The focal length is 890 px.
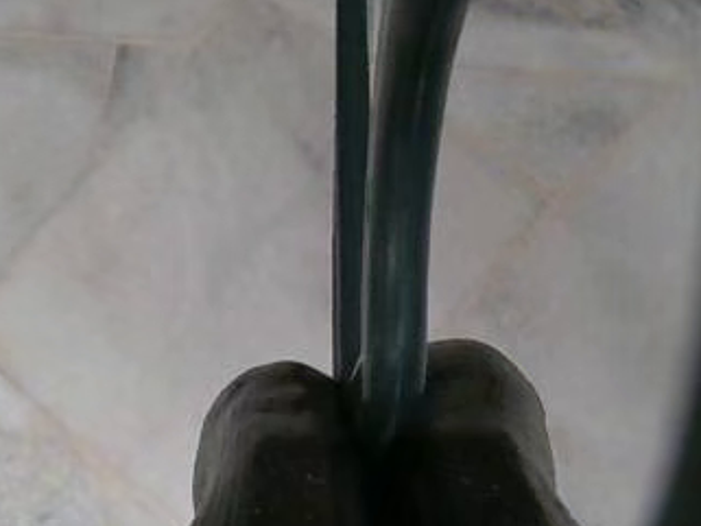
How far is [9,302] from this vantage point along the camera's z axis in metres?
0.737

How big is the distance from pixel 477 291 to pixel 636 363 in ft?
0.431

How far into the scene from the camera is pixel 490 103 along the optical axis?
28.86 inches

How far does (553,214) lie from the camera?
708 mm

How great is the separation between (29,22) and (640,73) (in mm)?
528

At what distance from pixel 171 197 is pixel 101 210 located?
6.2 centimetres

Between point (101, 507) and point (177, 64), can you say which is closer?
point (101, 507)

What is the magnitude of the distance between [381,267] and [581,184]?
2.140 ft

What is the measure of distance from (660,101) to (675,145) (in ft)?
0.124

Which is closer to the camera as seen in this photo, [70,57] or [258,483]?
[258,483]

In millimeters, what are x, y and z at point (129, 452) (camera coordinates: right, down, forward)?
(-182, 155, 698)

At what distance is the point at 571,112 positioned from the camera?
2.384 ft

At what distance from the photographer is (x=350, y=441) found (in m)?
0.073

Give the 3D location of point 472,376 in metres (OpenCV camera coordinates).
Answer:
(0.012, 0.011, 0.089)

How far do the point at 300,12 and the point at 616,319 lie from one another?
0.365 metres

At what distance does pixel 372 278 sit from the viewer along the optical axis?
8.7 centimetres

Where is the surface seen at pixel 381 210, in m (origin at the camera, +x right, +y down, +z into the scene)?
(0.003, -0.005, 0.085)

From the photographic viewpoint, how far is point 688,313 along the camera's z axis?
0.684 metres

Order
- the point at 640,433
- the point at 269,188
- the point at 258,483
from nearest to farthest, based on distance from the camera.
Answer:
the point at 258,483, the point at 640,433, the point at 269,188

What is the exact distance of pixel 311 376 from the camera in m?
0.082

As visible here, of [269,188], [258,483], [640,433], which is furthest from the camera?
[269,188]

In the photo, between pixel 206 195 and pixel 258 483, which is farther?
pixel 206 195

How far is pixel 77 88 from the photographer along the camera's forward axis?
77.6 cm
